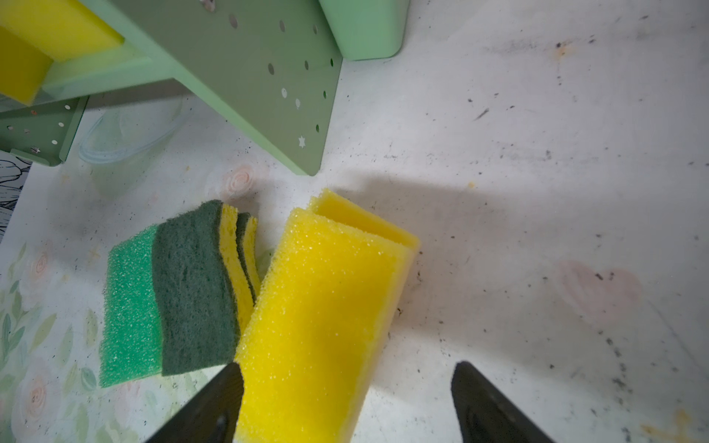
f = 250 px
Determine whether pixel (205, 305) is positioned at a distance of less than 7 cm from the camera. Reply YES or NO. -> NO
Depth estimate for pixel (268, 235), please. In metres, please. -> 0.227 m
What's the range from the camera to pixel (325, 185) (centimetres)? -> 21.6 cm
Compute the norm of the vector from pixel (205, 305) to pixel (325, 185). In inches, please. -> 4.9 in
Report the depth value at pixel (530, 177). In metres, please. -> 0.160 m
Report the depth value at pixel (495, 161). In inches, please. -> 6.7 in
